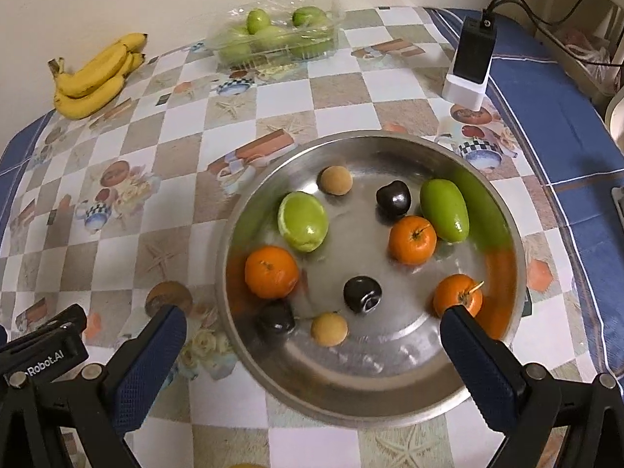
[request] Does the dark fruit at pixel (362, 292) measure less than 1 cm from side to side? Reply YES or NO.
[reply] NO.
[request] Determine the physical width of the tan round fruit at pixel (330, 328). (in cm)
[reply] 2.7 cm.
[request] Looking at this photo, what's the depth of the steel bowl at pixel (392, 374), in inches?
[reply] 7.8 in.
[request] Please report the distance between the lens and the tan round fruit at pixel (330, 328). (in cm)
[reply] 20.2 cm.
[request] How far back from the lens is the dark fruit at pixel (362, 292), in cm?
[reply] 20.9 cm.
